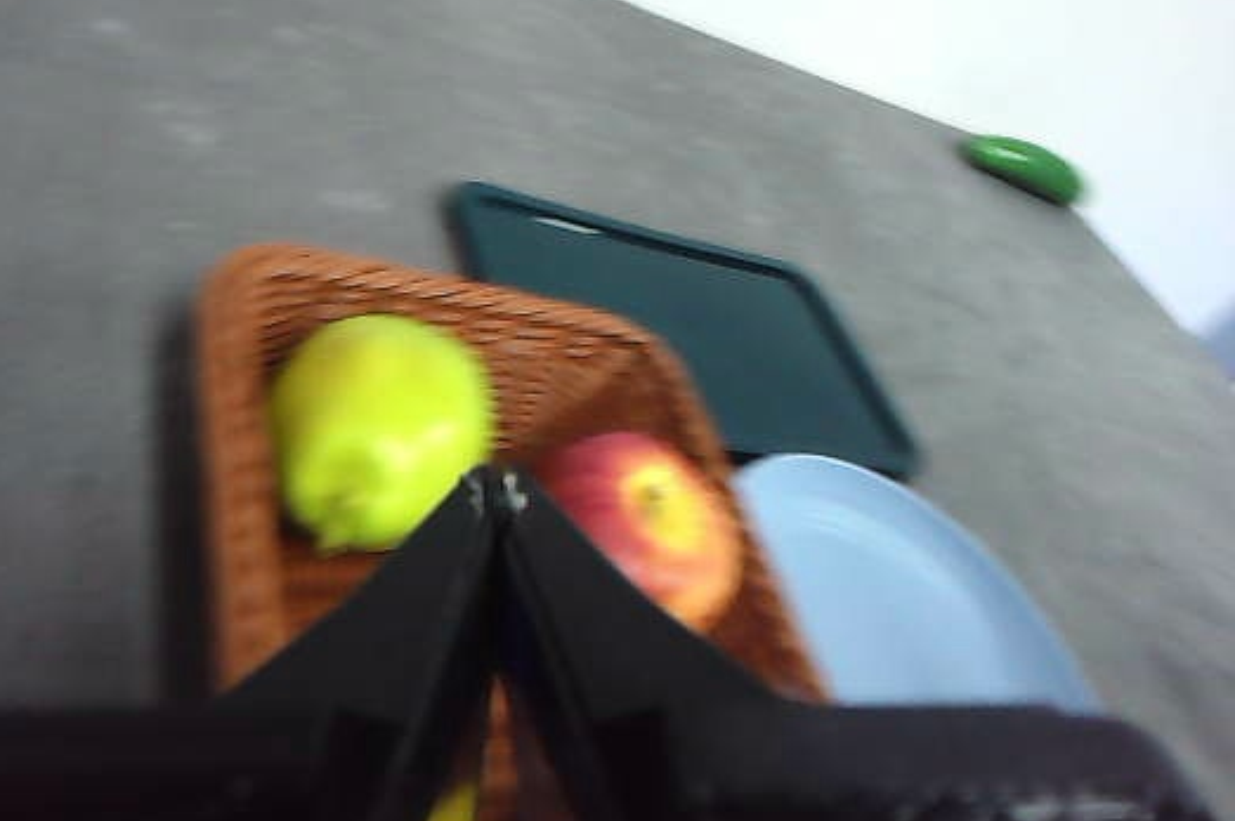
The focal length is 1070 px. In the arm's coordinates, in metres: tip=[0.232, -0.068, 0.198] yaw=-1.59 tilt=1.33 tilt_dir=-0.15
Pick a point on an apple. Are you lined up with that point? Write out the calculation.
Apple: pixel (624, 484)
Where the gripper would land if lowered vertically: below the picture
Gap right in the picture ~ 0.103 m
Gap up in the picture ~ 0.142 m
Picture right, in the arm's axes = (cos(yaw), sin(yaw)) = (cos(-1.59), sin(-1.59)) = (-0.019, -1.000)
Picture up, in the arm's axes = (-sin(yaw), cos(yaw)) = (1.000, -0.019)
Move = gap right * picture right + gap up * picture up = 0.103 * (-0.019, -1.000) + 0.142 * (1.000, -0.019) = (0.140, -0.106) m
Target = tip + move = (0.232, -0.068) + (0.140, -0.106) = (0.372, -0.174) m
Length of the move = sqrt(0.140**2 + (-0.106)**2) = 0.176 m
Lined up (within 0.02 m)? 0.176 >= 0.02, so no
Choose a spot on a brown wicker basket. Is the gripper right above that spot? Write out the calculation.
Brown wicker basket: pixel (577, 371)
Where the gripper would land if lowered vertically: below the picture
Gap right in the picture ~ 0.112 m
Gap up in the picture ~ 0.232 m
Picture right, in the arm's axes = (cos(yaw), sin(yaw)) = (cos(-1.59), sin(-1.59)) = (-0.019, -1.000)
Picture up, in the arm's axes = (-sin(yaw), cos(yaw)) = (1.000, -0.019)
Move = gap right * picture right + gap up * picture up = 0.112 * (-0.019, -1.000) + 0.232 * (1.000, -0.019) = (0.230, -0.116) m
Target = tip + move = (0.232, -0.068) + (0.230, -0.116) = (0.462, -0.184) m
Length of the move = sqrt(0.230**2 + (-0.116)**2) = 0.258 m
Lined up (within 0.02 m)? 0.258 >= 0.02, so no
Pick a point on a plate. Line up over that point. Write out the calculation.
Plate: pixel (912, 614)
Where the gripper would land if lowered vertically: below the picture
Gap right in the picture ~ 0.312 m
Gap up in the picture ~ 0.216 m
Picture right, in the arm's axes = (cos(yaw), sin(yaw)) = (cos(-1.59), sin(-1.59)) = (-0.019, -1.000)
Picture up, in the arm's axes = (-sin(yaw), cos(yaw)) = (1.000, -0.019)
Move = gap right * picture right + gap up * picture up = 0.312 * (-0.019, -1.000) + 0.216 * (1.000, -0.019) = (0.210, -0.316) m
Target = tip + move = (0.232, -0.068) + (0.210, -0.316) = (0.442, -0.384) m
Length of the move = sqrt(0.210**2 + (-0.316)**2) = 0.379 m
Lined up already (within 0.02 m)? 0.379 >= 0.02, so no
